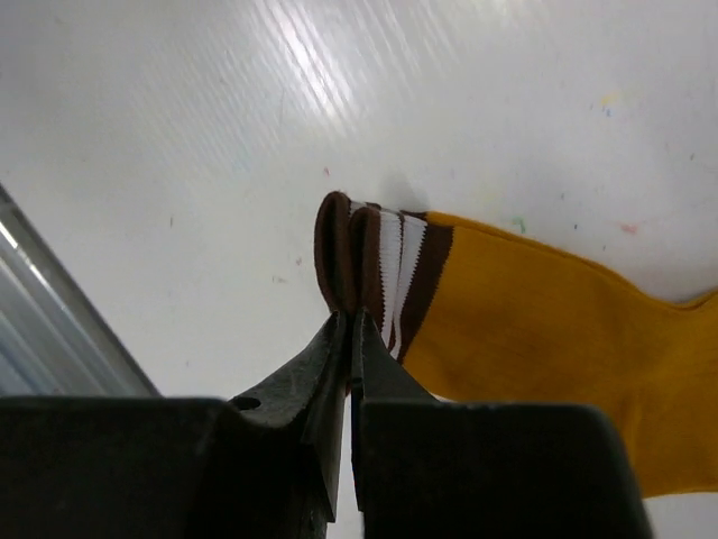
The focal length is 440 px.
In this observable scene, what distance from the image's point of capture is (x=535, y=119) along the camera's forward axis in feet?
0.517

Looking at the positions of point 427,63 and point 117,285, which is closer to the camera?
point 427,63

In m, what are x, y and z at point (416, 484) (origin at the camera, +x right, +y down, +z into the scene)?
(0.003, 0.015, 0.030)

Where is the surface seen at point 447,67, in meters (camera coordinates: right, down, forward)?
(0.028, -0.072, 0.158)

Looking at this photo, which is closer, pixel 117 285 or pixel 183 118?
pixel 183 118

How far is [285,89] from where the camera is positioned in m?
0.174

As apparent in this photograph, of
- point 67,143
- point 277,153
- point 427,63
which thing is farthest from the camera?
point 67,143

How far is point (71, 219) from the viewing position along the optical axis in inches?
8.73

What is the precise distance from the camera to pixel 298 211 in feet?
0.629

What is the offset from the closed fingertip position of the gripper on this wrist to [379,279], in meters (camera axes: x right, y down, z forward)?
(0.009, -0.014, 0.008)

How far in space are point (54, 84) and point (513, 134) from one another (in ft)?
0.659

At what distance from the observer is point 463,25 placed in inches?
5.99

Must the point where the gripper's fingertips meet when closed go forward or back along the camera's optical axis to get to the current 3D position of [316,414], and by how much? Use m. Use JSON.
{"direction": "back", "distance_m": 0.110}

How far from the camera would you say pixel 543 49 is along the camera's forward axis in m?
0.149

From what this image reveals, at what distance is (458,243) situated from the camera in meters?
0.177

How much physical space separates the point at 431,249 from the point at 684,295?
0.098 metres

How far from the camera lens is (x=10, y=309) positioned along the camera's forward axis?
252 mm

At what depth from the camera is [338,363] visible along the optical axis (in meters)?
0.101

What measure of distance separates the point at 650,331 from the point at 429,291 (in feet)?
0.290

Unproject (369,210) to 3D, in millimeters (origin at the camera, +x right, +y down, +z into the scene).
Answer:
(0, -19, 152)

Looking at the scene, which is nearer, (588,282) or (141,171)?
(588,282)

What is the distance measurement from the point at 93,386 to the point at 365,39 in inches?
9.65

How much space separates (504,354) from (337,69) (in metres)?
0.135

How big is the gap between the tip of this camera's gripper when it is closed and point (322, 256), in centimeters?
2.4

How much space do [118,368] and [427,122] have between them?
0.219 m

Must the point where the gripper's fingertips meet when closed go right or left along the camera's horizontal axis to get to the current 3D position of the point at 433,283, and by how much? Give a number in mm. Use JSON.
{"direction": "right", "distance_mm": 32}

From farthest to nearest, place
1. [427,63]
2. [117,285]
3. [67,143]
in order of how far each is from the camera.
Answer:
[117,285], [67,143], [427,63]
